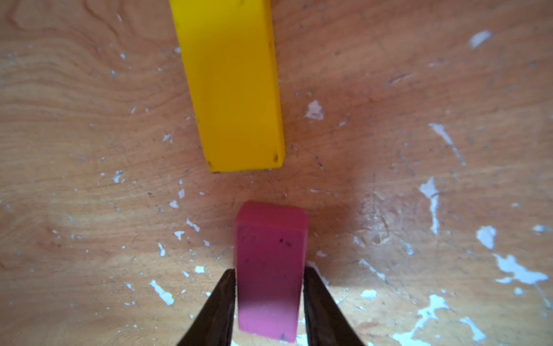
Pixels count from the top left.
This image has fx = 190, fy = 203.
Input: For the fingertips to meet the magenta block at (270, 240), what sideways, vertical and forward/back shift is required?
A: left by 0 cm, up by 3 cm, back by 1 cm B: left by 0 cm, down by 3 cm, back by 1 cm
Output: A: left by 0 cm, up by 3 cm, back by 1 cm
